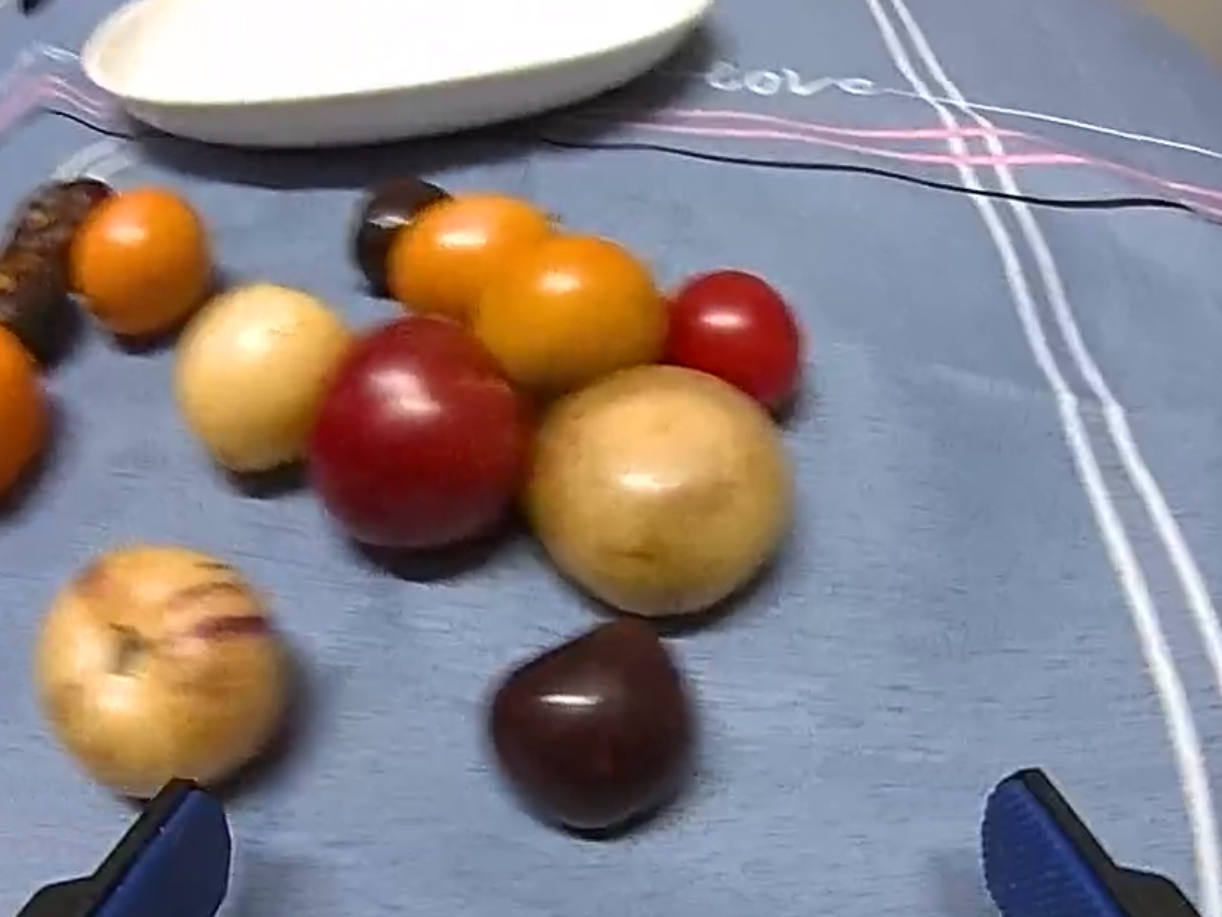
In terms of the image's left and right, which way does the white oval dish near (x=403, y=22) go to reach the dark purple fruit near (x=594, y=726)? right
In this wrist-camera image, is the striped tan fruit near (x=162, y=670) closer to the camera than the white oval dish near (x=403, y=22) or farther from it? closer
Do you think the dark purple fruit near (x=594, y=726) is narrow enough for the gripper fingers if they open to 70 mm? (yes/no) yes
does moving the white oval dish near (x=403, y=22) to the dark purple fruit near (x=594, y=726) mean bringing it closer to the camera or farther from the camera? closer
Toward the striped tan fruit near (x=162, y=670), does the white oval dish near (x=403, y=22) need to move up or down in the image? down
